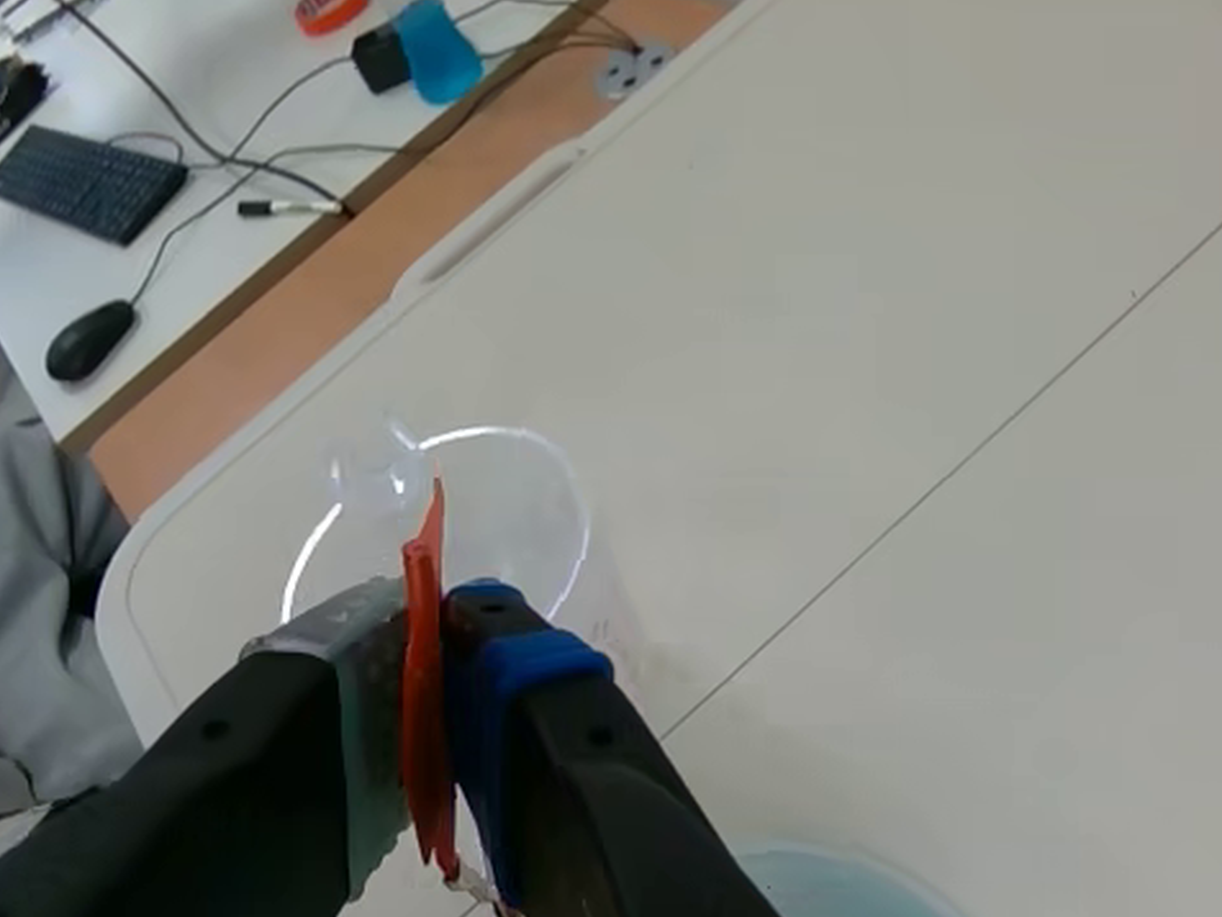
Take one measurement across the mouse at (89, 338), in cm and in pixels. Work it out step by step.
Physical size ≈ 10.4 cm
Edge pixels: (52, 376), (127, 301)
Apparent size = √((127 - 52)² + (376 - 301)²) = 106 px
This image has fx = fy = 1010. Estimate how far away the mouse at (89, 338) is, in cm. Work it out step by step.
Depth = focal length × physical size / apparent size = 1010 × 10.4 / 106 = 99.1 cm
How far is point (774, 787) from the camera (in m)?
0.30
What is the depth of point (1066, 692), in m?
0.28
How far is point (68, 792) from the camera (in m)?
0.99
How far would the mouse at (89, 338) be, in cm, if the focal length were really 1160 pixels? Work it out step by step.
Depth = focal length × physical size / apparent size = 1160 × 10.4 / 106 = 113.8 cm
